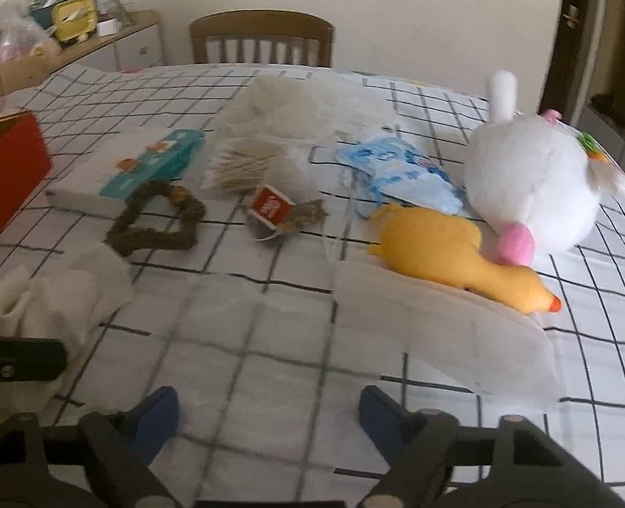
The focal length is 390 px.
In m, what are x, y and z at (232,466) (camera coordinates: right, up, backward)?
(-0.030, -0.083, -0.133)

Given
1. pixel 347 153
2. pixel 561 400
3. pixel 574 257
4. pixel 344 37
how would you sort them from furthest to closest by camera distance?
pixel 344 37
pixel 347 153
pixel 574 257
pixel 561 400

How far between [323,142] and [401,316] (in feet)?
0.617

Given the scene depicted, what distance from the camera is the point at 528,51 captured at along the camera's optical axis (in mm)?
1005

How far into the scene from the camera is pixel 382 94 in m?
0.462

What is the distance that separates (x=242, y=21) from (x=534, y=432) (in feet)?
3.925

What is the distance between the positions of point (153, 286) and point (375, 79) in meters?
0.451

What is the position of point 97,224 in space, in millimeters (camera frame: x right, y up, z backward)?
(-149, 25, -242)

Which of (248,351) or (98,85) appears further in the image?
(98,85)

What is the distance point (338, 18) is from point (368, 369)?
45.93 inches

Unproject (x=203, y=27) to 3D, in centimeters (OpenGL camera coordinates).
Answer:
(-30.6, 70.3, -100.5)

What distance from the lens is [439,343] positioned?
0.576 ft

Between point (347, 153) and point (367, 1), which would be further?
point (367, 1)

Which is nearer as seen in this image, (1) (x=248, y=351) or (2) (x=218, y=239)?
(1) (x=248, y=351)

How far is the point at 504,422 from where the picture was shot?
0.081 meters

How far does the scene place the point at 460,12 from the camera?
0.966 m

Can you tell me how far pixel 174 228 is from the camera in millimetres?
242

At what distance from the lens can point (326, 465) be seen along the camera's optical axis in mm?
136

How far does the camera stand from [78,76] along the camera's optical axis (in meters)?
0.516

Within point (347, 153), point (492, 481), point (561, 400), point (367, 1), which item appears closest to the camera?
point (492, 481)

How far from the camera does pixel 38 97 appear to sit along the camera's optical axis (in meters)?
0.463

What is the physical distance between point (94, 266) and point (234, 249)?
0.084 meters

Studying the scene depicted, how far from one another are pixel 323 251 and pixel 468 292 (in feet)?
0.286
